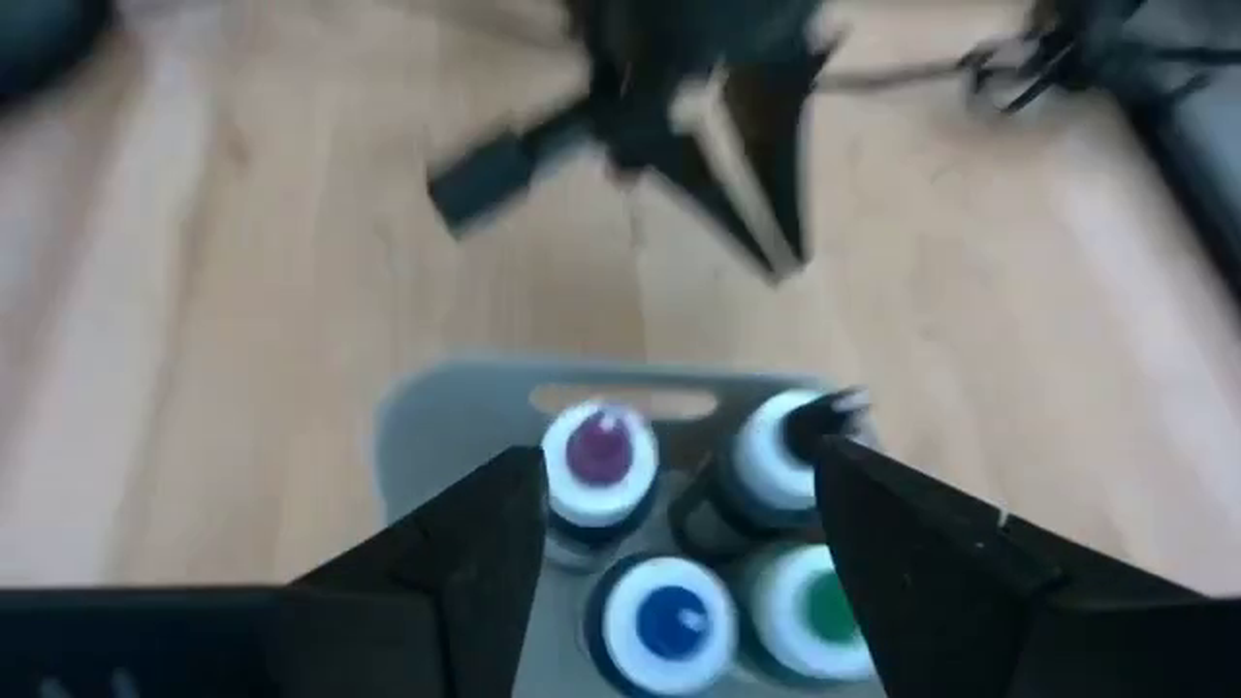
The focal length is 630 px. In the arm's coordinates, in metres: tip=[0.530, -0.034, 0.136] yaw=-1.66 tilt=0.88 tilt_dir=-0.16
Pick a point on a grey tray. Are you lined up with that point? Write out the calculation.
Grey tray: pixel (458, 413)
Where the gripper would land if lowered vertically: (652, 524)
Gap right in the picture ≈ -0.054 m
Gap up in the picture ≈ 0.037 m
Picture right, in the arm's axes = (cos(yaw), sin(yaw)) = (cos(-1.66), sin(-1.66)) = (-0.089, -0.996)
Picture up, in the arm's axes = (-sin(yaw), cos(yaw)) = (0.996, -0.089)
Move = gap right × picture right + gap up × picture up = -0.054 × (-0.089, -0.996) + 0.037 × (0.996, -0.089) = (0.042, 0.050) m
New position = tip + move = (0.530, -0.034) + (0.042, 0.050) = (0.572, 0.016) m
Distance to move = √(0.042² + 0.050²) = 0.065 m
Lined up (within 0.02 m)? 0.065 ≥ 0.02, so no
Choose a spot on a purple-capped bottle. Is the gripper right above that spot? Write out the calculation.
Purple-capped bottle: pixel (602, 452)
Where the gripper would land if lowered vertically: (652, 524)
Gap right in the picture ≈ -0.013 m
Gap up in the picture ≈ 0.012 m
Picture right, in the arm's axes = (cos(yaw), sin(yaw)) = (cos(-1.66), sin(-1.66)) = (-0.089, -0.996)
Picture up, in the arm's axes = (-sin(yaw), cos(yaw)) = (0.996, -0.089)
Move = gap right × picture right + gap up × picture up = -0.013 × (-0.089, -0.996) + 0.012 × (0.996, -0.089) = (0.013, 0.012) m
New position = tip + move = (0.530, -0.034) + (0.013, 0.012) = (0.543, -0.022) m
Distance to move = √(0.013² + 0.012²) = 0.018 m
Lined up (within 0.02 m)? 0.018 < 0.02, so yes
